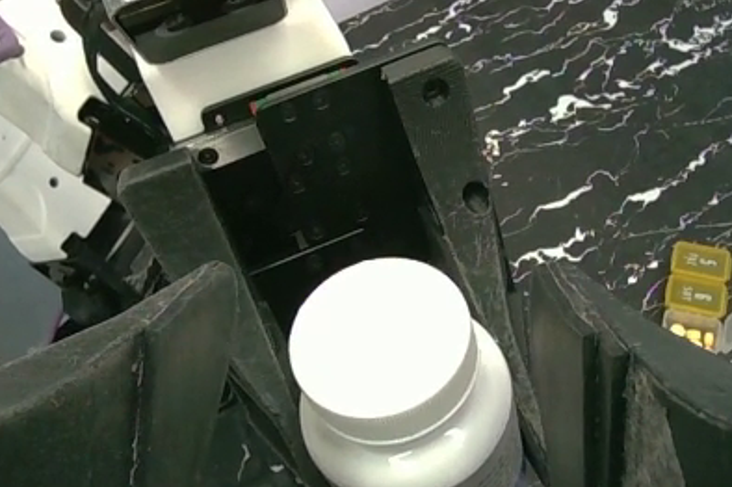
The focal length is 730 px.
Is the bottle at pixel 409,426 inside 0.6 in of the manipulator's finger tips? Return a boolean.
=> false
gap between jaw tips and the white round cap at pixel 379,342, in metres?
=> Around 0.014 m to the white round cap at pixel 379,342.
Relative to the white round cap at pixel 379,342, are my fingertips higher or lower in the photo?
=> The fingertips are higher in the photo.
